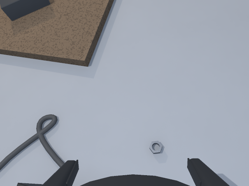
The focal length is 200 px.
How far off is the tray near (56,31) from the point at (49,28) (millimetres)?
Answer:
16 mm
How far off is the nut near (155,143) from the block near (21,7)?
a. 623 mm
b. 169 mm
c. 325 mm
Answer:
c.
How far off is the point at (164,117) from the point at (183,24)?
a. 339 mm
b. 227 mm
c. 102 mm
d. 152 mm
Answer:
d.
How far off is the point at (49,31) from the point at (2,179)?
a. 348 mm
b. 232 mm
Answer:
b.
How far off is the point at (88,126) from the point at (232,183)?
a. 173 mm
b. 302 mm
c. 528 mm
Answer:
a.
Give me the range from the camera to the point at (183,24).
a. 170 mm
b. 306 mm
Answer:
b.
